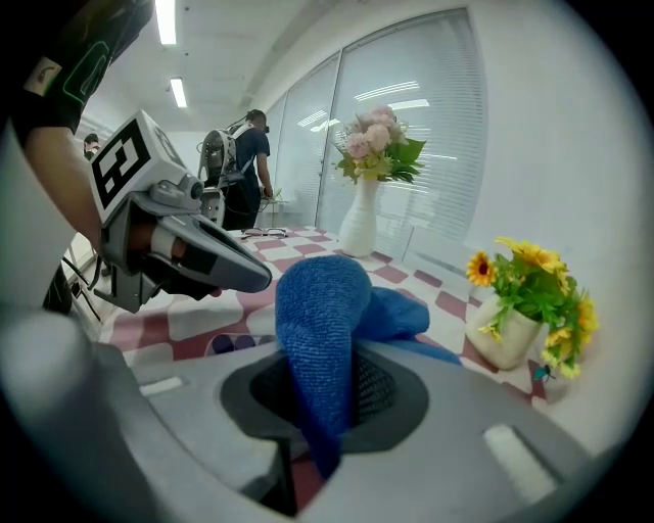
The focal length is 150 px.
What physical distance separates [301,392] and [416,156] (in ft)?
1.380

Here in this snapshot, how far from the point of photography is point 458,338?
168 mm

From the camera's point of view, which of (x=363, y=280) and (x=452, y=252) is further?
(x=452, y=252)

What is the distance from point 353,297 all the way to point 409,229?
2.601 feet

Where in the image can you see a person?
(245, 169)

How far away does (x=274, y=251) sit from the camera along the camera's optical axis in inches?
14.22

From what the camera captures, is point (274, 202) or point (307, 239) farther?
point (274, 202)

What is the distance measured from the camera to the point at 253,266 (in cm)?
13.2

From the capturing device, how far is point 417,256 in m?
0.679

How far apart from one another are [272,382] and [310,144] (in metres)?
1.641

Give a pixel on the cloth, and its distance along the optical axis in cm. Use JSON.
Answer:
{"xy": [319, 305], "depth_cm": 8.3}

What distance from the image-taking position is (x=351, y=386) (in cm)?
7.3

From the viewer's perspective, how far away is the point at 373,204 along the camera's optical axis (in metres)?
0.362

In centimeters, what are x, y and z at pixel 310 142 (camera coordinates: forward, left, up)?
(123.0, 17.3, 109.8)

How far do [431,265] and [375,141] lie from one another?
0.624 metres

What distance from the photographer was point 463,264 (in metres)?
0.526

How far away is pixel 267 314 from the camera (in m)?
0.179

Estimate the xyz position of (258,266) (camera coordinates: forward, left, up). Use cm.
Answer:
(13.8, 6.6, -0.6)

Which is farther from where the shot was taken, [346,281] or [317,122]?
[317,122]
